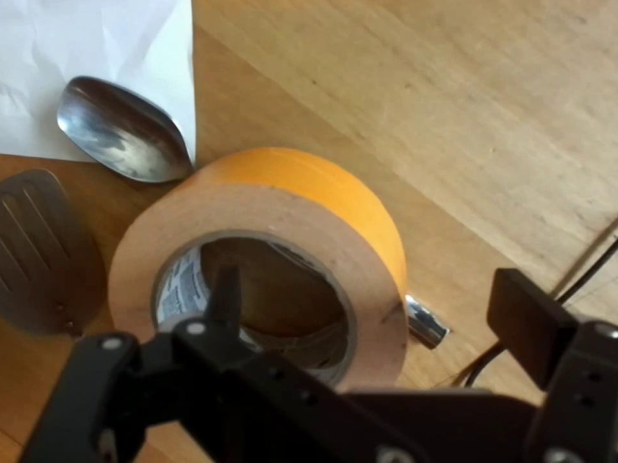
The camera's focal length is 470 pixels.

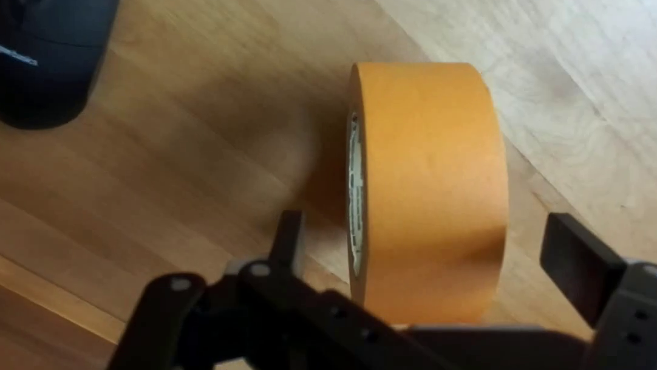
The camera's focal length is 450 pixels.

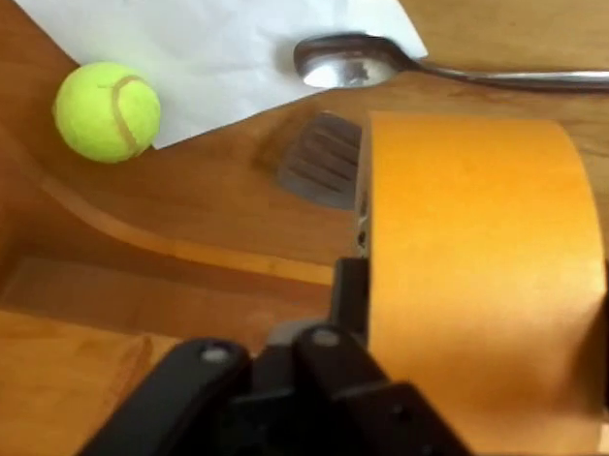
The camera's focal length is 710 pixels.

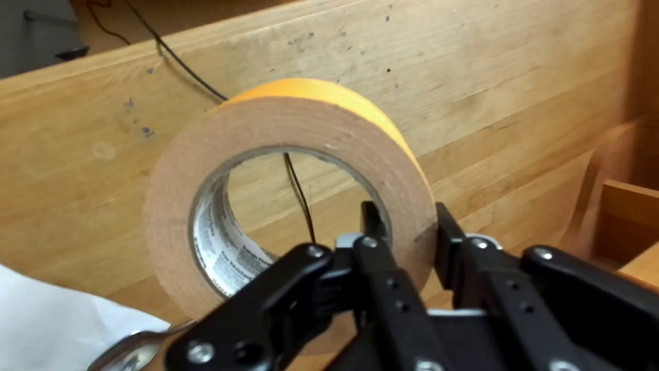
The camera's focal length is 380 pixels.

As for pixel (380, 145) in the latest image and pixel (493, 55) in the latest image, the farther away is pixel (493, 55) in the latest image.
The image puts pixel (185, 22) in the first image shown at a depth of 20.8 cm.
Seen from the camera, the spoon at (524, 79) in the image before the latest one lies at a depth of 38.5 cm.
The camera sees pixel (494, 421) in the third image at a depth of 14.3 cm.
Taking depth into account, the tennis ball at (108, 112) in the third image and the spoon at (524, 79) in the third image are 23.8 cm apart.
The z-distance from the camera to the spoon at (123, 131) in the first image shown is 21.0 cm.
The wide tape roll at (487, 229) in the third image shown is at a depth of 14.8 cm.
